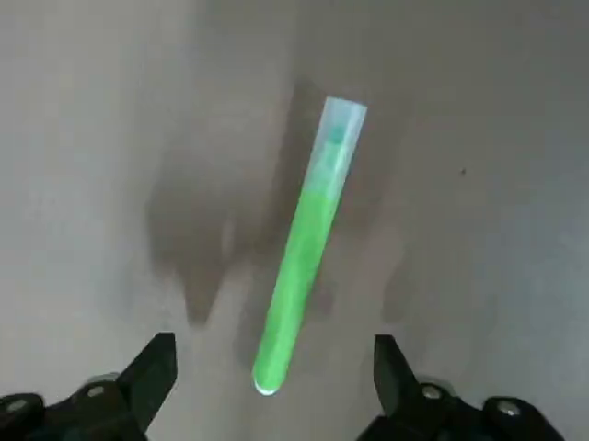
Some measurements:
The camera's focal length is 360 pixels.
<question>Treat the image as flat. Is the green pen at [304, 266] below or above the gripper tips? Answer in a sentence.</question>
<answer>The green pen at [304, 266] appears above the gripper tips in the image.</answer>
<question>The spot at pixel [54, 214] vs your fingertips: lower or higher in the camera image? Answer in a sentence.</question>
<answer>In the camera image, the spot at pixel [54, 214] appears higher than the fingertips.</answer>
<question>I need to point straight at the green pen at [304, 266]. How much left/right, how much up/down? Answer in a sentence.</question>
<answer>To face the green pen at [304, 266] head-on, the hand should translate 12 mm right and 36 mm up.</answer>
